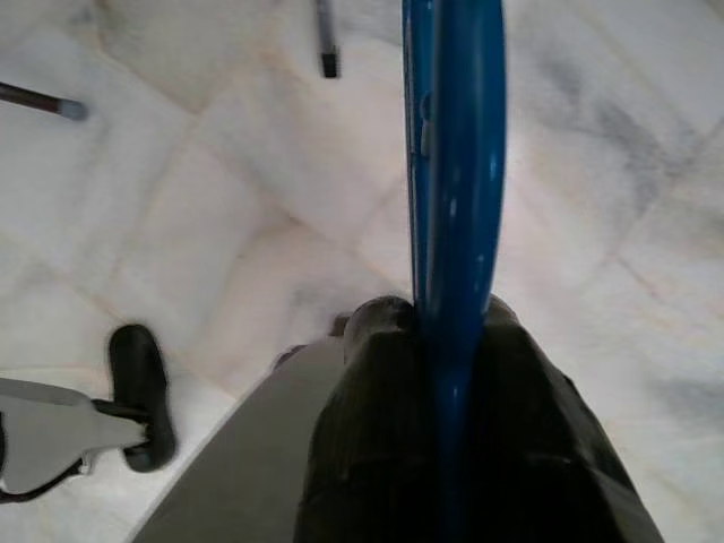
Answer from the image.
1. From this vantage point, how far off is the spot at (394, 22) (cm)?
60.9 cm, roughly.
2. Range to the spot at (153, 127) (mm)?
620 mm from the camera.
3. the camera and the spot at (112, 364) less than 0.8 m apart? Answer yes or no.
yes
